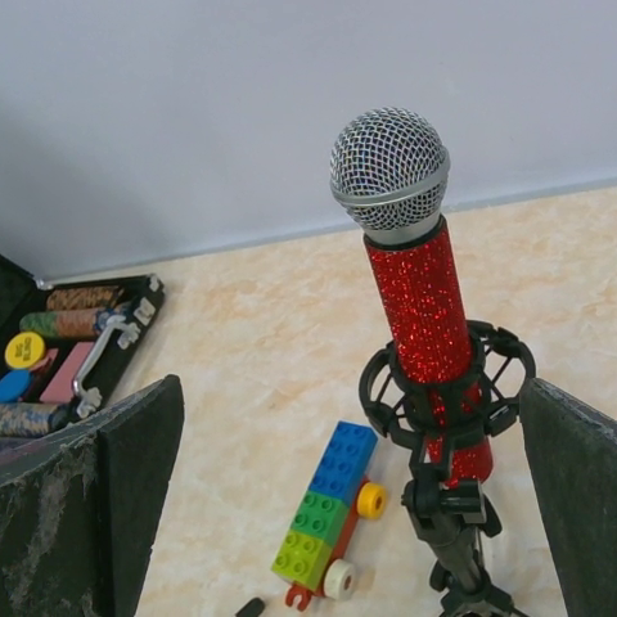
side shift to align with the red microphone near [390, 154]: 14 mm right
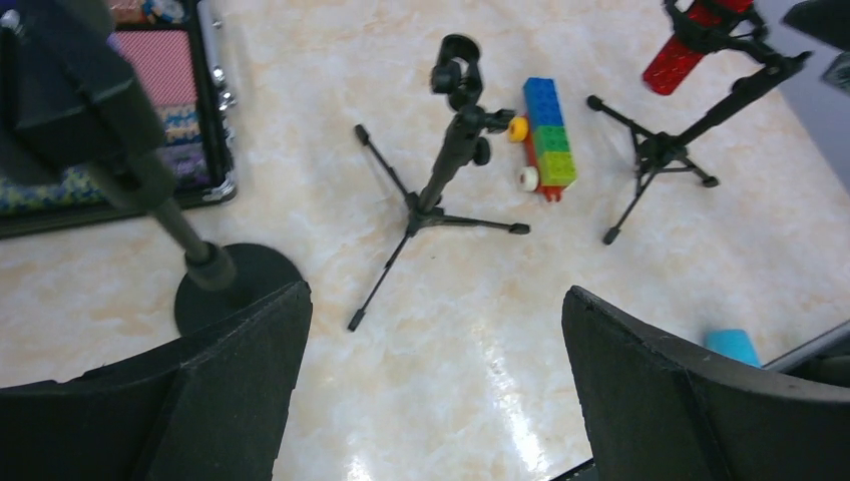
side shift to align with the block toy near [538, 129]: 115 mm right
